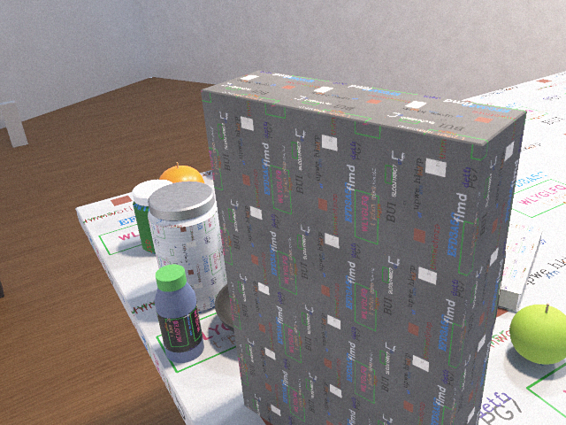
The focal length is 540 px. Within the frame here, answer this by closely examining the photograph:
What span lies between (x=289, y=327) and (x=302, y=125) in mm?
170

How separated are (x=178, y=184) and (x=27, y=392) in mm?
1334

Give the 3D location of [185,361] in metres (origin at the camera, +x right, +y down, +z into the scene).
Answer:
(-0.105, 0.160, 0.580)

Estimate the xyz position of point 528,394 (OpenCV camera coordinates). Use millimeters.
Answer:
(234, 173, 514)

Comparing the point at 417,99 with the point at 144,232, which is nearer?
the point at 417,99

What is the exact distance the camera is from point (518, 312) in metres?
0.548

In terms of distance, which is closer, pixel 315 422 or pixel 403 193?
pixel 403 193

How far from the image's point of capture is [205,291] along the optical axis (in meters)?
0.639

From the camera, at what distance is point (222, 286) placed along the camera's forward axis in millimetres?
657

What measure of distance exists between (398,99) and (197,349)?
37.2cm

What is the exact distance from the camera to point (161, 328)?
56.8 centimetres

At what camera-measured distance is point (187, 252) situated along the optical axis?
0.609 meters

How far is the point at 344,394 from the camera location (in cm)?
40.9

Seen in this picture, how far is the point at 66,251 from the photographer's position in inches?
93.57

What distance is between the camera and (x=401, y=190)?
0.298 meters

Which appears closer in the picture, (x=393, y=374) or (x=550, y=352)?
(x=393, y=374)

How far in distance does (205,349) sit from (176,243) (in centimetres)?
12.2

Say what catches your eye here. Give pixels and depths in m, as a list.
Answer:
- box (361, 246): 0.335 m
- jar (189, 236): 0.600 m
- bottle (178, 315): 0.551 m
